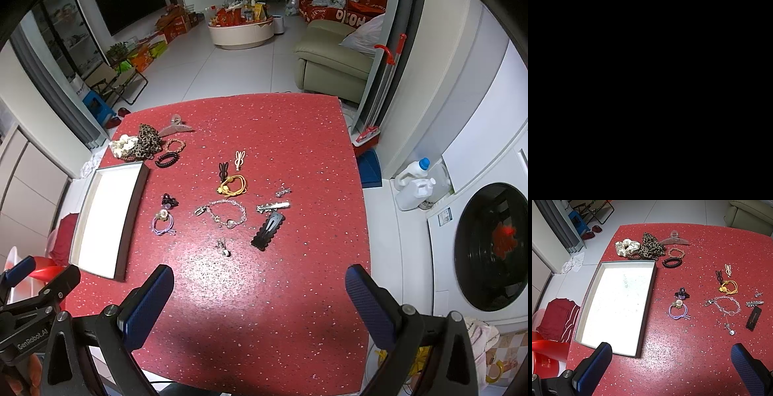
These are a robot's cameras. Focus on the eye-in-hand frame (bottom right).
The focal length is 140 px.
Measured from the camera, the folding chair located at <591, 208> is 1629 mm away.
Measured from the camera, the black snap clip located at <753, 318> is 323 mm away.
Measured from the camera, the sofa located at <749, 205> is 738 mm away.
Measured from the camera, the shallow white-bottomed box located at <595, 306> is 443 mm away.
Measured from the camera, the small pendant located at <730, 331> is 323 mm away.
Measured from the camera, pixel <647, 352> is 349 mm away.
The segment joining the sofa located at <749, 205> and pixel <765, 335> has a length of 1044 mm.
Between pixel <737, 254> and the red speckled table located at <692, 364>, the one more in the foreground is the red speckled table located at <692, 364>.
